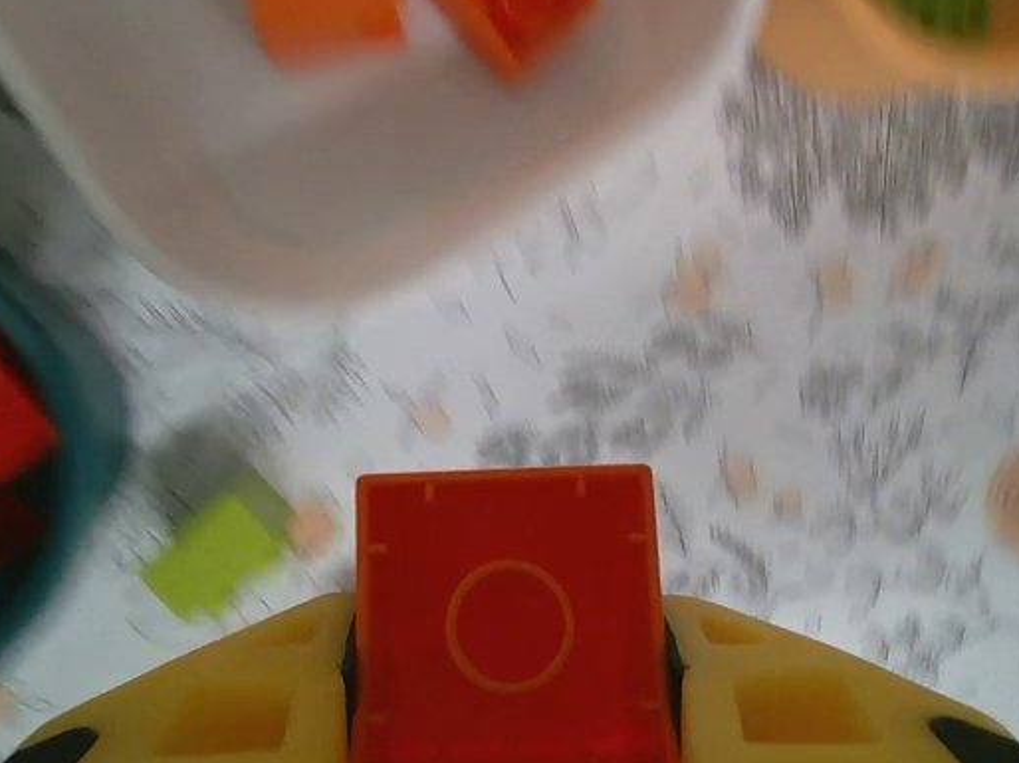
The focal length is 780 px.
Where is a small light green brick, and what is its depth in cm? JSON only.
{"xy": [217, 549], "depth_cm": 19.6}
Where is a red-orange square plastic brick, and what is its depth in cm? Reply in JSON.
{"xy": [510, 633], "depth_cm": 7.4}
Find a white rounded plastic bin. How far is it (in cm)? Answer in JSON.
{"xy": [451, 197], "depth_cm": 22.8}
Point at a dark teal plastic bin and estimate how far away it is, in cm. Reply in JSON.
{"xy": [78, 444], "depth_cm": 15.8}
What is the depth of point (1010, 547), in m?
0.257
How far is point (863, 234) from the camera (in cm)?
24.5
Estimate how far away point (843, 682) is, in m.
0.068
